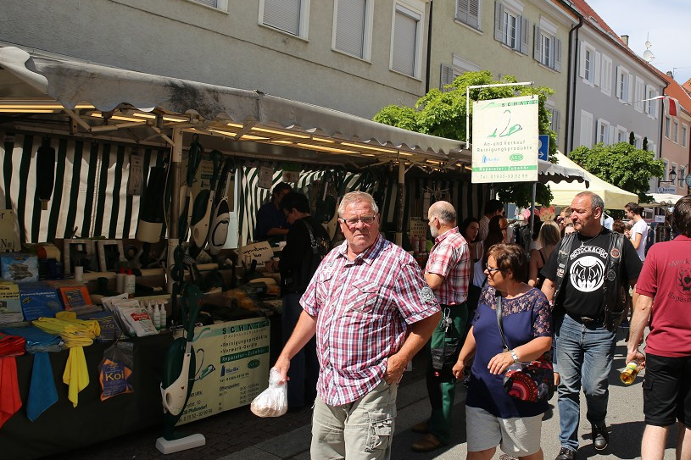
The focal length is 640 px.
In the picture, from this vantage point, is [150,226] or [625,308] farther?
[150,226]

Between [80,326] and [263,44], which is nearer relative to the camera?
[80,326]

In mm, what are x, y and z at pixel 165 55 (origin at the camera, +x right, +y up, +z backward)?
(-2666, 2603, -9764)

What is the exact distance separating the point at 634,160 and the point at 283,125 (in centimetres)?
1761

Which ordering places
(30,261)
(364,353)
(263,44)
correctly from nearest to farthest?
1. (364,353)
2. (30,261)
3. (263,44)

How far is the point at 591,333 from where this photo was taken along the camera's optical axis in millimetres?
4394

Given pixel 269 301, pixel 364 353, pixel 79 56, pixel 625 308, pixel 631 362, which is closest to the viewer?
pixel 364 353

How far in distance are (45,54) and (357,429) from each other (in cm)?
696

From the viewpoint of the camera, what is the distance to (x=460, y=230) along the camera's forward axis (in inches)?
341

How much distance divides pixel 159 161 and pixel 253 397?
3.22m

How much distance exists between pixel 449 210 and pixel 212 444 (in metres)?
2.52

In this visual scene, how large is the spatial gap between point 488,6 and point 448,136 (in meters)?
7.93

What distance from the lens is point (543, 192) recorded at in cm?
1126

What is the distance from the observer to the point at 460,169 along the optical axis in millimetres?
9666

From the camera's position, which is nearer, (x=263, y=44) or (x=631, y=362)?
(x=631, y=362)

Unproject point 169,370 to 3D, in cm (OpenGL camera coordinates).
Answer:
(-128, -103, -477)

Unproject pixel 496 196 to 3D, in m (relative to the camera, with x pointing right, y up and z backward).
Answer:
(2.73, 0.61, -11.43)

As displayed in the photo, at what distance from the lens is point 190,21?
33.0 feet

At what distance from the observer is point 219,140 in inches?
293

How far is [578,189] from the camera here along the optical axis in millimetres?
13219

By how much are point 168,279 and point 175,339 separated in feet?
3.09

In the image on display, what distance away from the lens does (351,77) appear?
13029 millimetres

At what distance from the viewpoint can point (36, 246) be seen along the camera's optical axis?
6.37 metres
